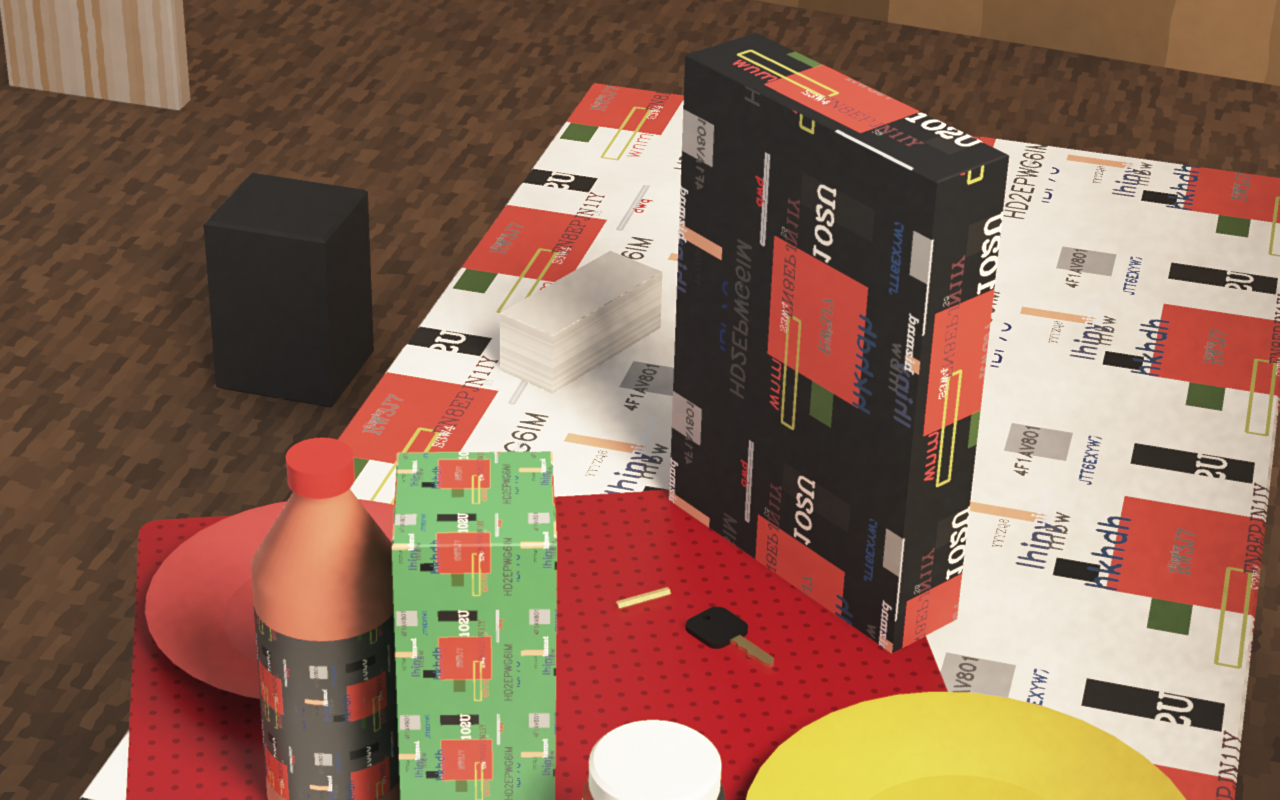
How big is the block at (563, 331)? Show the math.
Physical size ~ 12.0 cm
Edge pixels: (500, 367), (661, 276)
Size in the image = sqrt((661 - 500)**2 + (367 - 276)**2) = 185 px
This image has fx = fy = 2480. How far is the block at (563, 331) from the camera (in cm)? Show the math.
Distance from the camera = focal length * physical size / size in the image = 2480 * 12.0 / 185 = 160.9 cm
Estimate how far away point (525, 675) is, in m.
1.094
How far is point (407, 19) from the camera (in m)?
3.648
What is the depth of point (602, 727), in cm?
125.7
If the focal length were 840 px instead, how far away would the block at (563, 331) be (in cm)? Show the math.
Distance from the camera = focal length * physical size / size in the image = 840 * 12.0 / 185 = 54.5 cm
